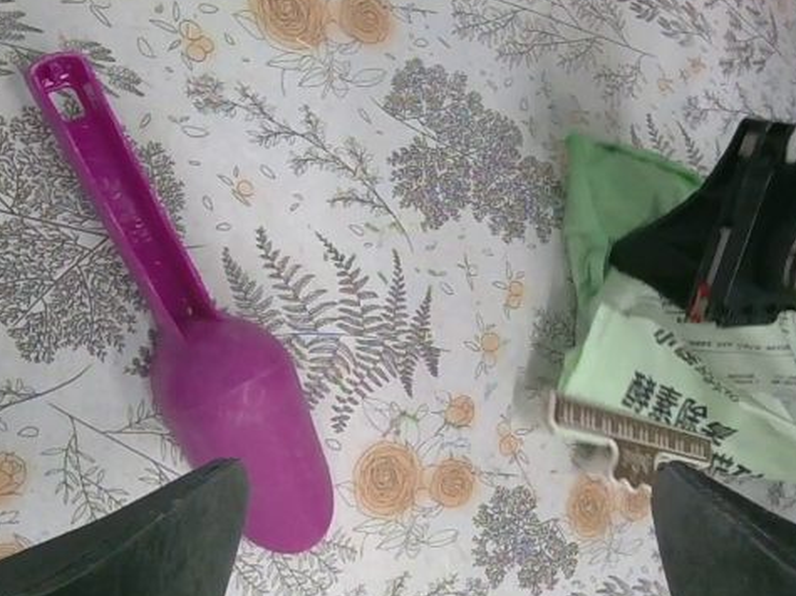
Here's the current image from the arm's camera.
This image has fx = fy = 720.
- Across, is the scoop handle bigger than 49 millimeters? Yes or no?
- no
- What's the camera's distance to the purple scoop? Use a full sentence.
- The z-distance from the camera to the purple scoop is 290 millimeters.
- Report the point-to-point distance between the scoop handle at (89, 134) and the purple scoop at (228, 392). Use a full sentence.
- The Euclidean distance from the scoop handle at (89, 134) to the purple scoop at (228, 392) measures 115 millimeters.
